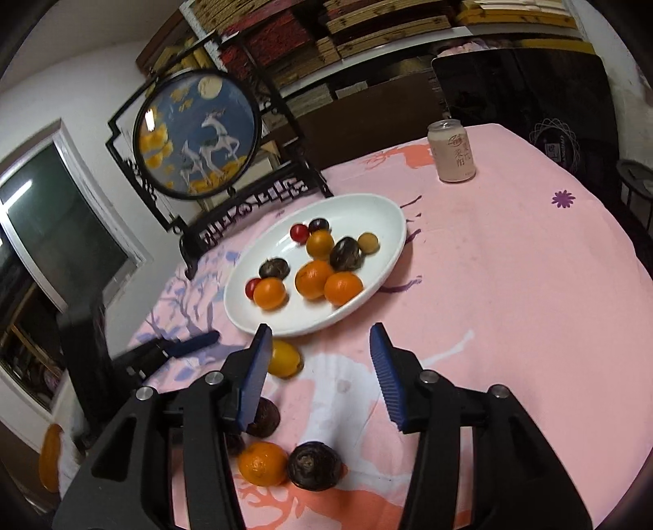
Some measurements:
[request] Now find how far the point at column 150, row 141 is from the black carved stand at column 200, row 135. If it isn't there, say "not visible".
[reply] 12.7 cm
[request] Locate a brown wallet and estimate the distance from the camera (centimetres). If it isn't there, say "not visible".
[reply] not visible
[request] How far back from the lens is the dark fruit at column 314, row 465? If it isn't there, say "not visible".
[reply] 13.4 cm
